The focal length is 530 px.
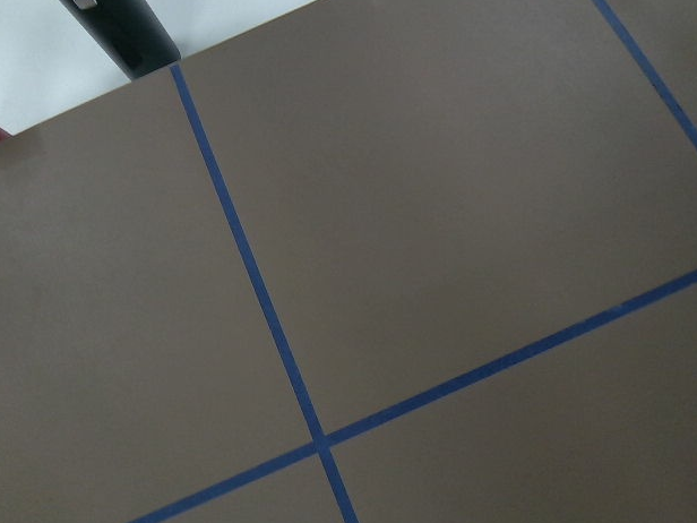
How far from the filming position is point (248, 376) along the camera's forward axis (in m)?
0.44

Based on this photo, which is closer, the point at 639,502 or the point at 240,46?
the point at 639,502

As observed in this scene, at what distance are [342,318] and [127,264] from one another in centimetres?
20.4

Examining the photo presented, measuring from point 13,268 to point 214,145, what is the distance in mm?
220

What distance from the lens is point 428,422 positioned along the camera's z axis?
1.381 ft

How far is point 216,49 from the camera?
1.733 feet

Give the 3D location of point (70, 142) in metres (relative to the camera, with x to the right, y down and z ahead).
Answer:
(-0.274, -0.118, 0.518)

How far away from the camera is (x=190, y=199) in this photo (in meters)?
0.49

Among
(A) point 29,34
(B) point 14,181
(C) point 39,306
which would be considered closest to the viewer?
(C) point 39,306

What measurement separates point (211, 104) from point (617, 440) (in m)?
0.46

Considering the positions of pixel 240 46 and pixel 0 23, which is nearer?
pixel 240 46

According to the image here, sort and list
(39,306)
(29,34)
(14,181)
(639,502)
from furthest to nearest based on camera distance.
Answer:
(29,34) > (14,181) > (39,306) > (639,502)

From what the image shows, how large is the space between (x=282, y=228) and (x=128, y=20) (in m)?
0.28

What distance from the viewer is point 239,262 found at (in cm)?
47.0

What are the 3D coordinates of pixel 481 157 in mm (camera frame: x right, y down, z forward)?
(119, -93, 471)

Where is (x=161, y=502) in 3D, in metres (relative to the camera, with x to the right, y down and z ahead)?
(-0.152, 0.195, 0.426)

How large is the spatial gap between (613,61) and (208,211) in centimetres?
39.6

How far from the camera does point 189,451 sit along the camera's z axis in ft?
1.42

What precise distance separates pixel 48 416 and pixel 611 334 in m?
0.48

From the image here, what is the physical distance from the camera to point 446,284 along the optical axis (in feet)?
1.47

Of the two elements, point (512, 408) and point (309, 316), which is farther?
point (309, 316)

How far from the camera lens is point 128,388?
1.481 feet

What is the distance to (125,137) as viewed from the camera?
513 millimetres
